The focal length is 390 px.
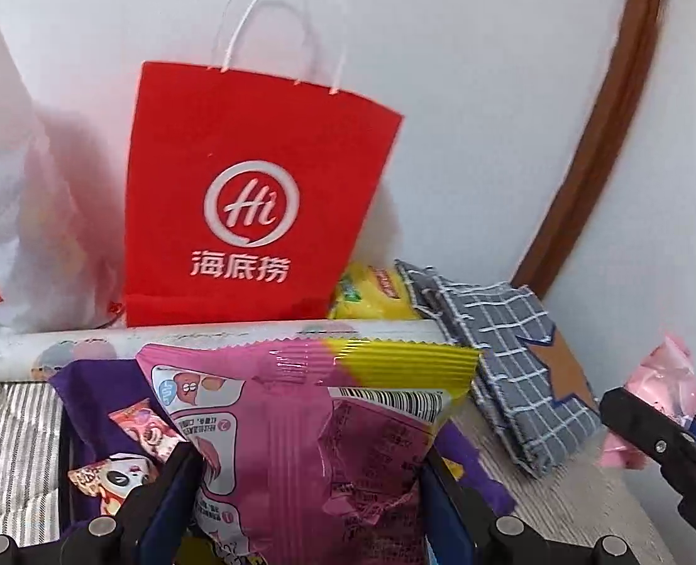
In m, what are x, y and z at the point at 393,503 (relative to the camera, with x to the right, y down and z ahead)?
(0.013, 0.056, 0.087)

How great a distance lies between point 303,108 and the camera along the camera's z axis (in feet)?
0.992

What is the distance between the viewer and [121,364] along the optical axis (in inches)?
10.82

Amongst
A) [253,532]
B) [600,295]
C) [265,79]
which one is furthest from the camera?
[600,295]

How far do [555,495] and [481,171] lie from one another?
457 mm

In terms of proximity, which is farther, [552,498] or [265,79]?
[552,498]

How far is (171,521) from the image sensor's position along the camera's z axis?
72 millimetres

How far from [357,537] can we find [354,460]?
21 mm

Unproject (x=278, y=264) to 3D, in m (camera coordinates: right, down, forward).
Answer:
(-0.068, -0.018, 0.379)

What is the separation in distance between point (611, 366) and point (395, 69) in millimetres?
579

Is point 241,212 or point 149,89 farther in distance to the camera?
point 241,212

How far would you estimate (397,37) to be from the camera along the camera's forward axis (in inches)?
15.44

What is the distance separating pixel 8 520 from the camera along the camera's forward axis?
5.82 inches

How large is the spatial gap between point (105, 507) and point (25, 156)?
26.1 cm

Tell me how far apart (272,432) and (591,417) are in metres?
0.560

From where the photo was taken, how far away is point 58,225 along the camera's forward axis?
10.50 inches

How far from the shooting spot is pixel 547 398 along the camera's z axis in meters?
0.461

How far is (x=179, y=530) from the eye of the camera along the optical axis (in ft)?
0.247

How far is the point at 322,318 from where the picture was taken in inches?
17.31

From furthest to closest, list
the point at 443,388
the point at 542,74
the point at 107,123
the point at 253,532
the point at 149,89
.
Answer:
the point at 542,74 > the point at 107,123 > the point at 149,89 > the point at 443,388 > the point at 253,532

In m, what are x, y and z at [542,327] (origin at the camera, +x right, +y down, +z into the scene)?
(0.320, 0.062, 0.576)

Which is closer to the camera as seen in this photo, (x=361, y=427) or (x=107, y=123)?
(x=361, y=427)

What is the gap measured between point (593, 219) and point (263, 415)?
28.77 inches
